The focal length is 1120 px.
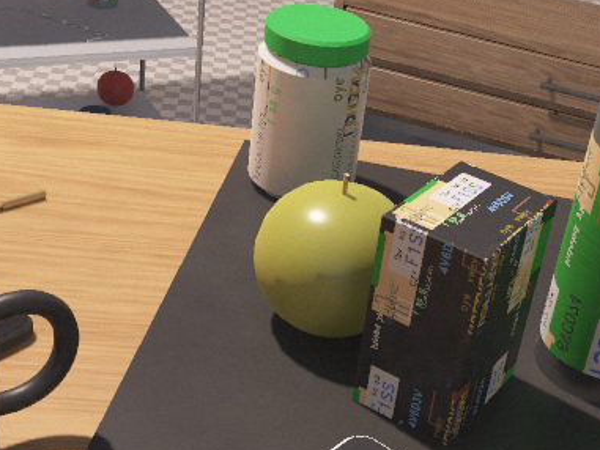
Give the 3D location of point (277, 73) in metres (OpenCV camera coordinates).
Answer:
(-0.012, -0.083, 0.624)

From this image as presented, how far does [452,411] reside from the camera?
18.92 inches

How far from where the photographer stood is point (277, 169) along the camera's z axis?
650mm

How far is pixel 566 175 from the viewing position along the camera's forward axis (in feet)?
2.427

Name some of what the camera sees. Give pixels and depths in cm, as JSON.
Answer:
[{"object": "jar", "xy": [309, 98], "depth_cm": 62.4}]

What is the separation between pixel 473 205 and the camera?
1.566 feet

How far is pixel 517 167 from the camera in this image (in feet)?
2.434

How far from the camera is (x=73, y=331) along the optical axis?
460 millimetres

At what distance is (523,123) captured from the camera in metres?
1.935

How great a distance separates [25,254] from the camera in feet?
1.950

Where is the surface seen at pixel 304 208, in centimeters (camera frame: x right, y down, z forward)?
(0.2, -0.8, 52.3)
